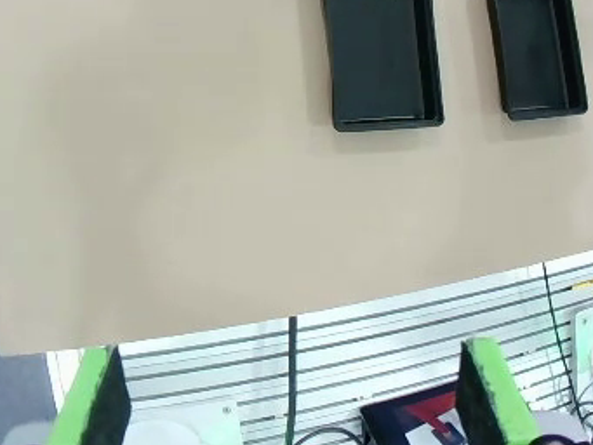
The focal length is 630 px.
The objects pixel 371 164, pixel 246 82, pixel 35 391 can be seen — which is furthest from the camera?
pixel 35 391

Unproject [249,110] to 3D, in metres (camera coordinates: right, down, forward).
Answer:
(-0.052, -0.123, 0.679)

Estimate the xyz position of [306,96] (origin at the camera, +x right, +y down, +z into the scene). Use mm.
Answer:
(12, -142, 697)

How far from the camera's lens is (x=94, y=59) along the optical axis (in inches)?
24.64

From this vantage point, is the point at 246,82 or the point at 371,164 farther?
the point at 371,164

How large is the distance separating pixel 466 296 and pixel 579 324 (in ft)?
0.811

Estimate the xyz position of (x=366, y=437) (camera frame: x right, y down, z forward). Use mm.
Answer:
(103, 322, 895)

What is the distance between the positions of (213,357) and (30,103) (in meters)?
0.401

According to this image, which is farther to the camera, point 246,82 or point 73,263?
point 246,82

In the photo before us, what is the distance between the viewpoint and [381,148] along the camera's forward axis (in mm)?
728

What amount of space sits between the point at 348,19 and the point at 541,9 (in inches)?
11.70

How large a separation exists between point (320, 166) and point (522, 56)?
325 mm

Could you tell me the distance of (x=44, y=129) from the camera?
616mm

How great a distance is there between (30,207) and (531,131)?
627 mm

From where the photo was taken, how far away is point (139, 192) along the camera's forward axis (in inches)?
25.58

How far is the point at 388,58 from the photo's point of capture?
0.722m

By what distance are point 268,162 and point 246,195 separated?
4.5 cm

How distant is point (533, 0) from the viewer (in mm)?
783

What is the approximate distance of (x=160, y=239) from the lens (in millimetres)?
659

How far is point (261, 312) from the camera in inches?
27.42

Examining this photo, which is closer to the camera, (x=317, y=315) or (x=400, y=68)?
(x=400, y=68)

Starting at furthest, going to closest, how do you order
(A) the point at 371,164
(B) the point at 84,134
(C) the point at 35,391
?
1. (C) the point at 35,391
2. (A) the point at 371,164
3. (B) the point at 84,134

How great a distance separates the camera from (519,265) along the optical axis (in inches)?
31.29
